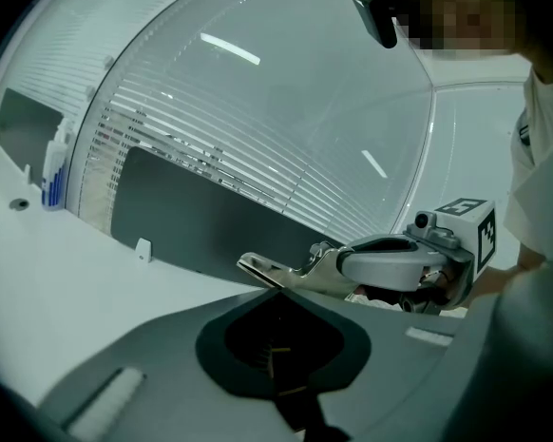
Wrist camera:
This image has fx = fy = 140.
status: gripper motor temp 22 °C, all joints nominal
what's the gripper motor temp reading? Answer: The gripper motor temp is 22 °C.
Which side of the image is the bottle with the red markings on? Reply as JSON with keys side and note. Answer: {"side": "left", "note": "the markings on the bottle are blue, not red"}
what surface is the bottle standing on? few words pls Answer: a plain white tabletop
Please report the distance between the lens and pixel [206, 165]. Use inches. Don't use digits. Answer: Twelve inches
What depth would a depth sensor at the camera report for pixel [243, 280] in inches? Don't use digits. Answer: Fifteen inches
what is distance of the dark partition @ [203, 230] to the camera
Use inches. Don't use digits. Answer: Twelve inches
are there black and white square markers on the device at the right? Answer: Yes, the device on the right has black and white square markers on it.
